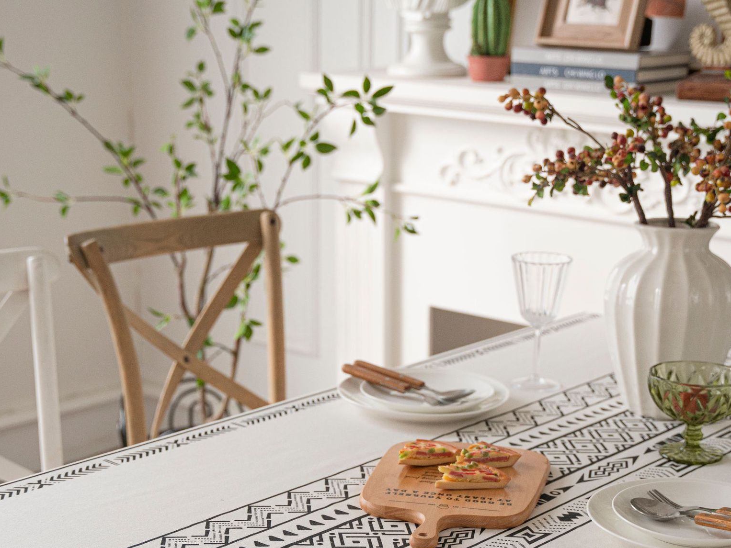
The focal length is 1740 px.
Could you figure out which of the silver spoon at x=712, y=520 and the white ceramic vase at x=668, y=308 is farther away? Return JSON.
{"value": "white ceramic vase"}
